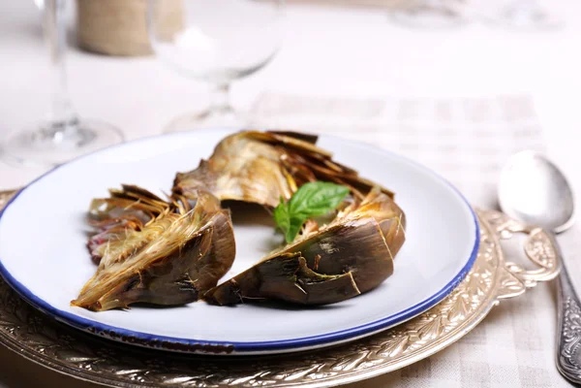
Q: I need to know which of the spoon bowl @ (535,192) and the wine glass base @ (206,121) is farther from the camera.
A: The wine glass base sits farther back.
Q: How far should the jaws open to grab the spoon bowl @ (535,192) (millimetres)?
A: My estimate is 38 mm.
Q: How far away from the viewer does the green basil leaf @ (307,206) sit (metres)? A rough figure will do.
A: I'd say 0.59 m.
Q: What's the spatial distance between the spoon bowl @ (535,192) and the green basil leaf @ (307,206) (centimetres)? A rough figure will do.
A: About 16 cm.
